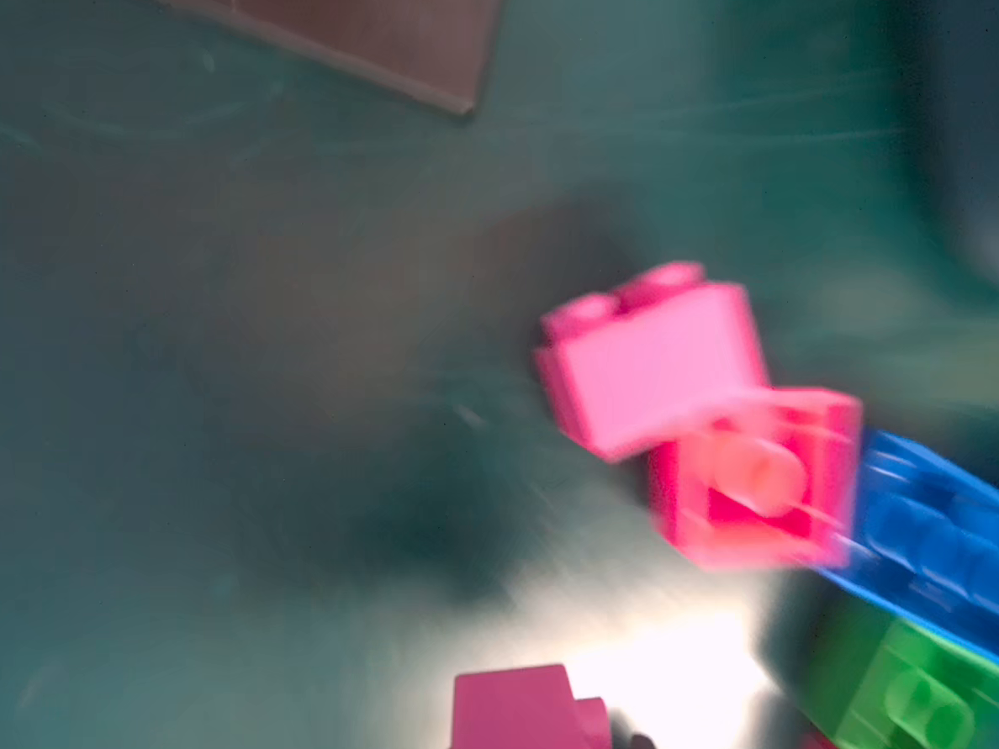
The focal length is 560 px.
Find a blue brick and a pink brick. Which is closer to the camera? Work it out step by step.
Blue brick: at (959, 556), depth ≈ 12.9 cm
Pink brick: at (651, 354), depth ≈ 10.3 cm
Compare the depths: 10.3 < 12.9
Answer: pink brick
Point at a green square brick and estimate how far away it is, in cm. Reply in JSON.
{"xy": [915, 704], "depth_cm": 13.3}
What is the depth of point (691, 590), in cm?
14.1
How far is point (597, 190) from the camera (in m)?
0.12
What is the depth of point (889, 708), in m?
0.13
